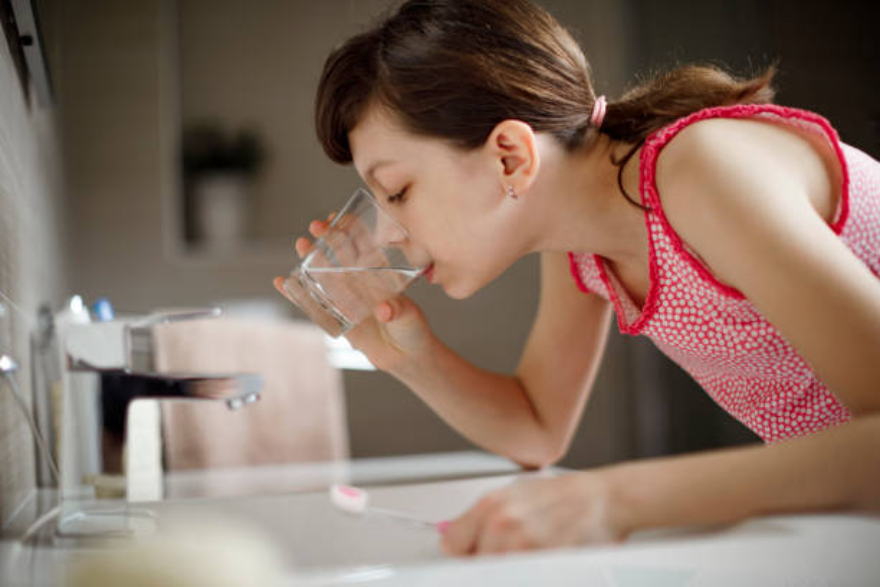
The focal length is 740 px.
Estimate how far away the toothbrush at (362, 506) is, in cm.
61.6
